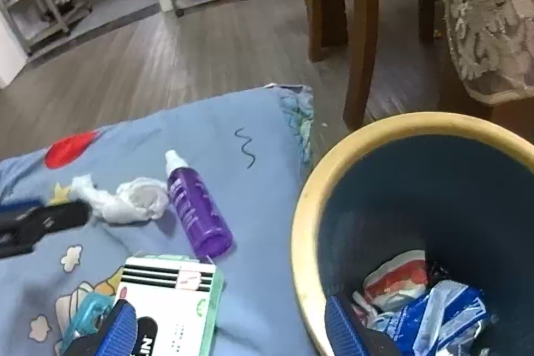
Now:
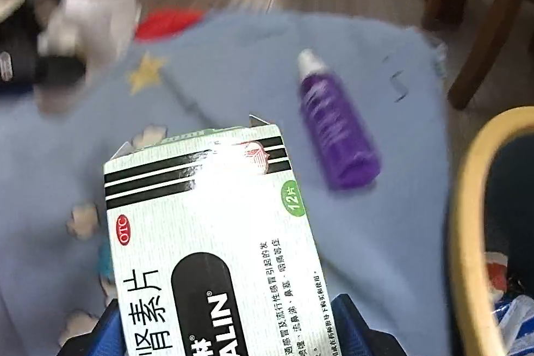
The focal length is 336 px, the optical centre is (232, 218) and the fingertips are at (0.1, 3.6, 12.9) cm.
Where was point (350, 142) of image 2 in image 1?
[199, 225]
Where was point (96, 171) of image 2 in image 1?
[39, 291]
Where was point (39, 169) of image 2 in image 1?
out of view
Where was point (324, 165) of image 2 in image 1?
[192, 244]
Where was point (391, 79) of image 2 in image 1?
[242, 149]
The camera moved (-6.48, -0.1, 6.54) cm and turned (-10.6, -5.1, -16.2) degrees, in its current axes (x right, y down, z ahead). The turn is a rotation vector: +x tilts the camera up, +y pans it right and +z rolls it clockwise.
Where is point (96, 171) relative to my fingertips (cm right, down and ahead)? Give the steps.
Same point in image 1: (39, 291)
Lens distortion: too large to triangulate
Estimated depth: about 25.0 cm
Right of the camera: about -10.9 cm
Down from the camera: about -3.7 cm
Offset = (right, down, depth) - fingertips = (-10.9, -3.7, 25.0) - (0.1, 3.6, 12.9) = (-11.0, -7.3, 12.1) cm
Between the fingers? no
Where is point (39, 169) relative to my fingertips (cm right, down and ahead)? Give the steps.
Same point in image 1: out of view, so can't triangulate
Estimated depth: about 26.4 cm
Right of the camera: about -17.4 cm
Down from the camera: about -4.4 cm
Offset = (right, down, depth) - fingertips = (-17.4, -4.4, 26.4) - (0.1, 3.6, 12.9) = (-17.5, -8.0, 13.5) cm
Between the fingers? no
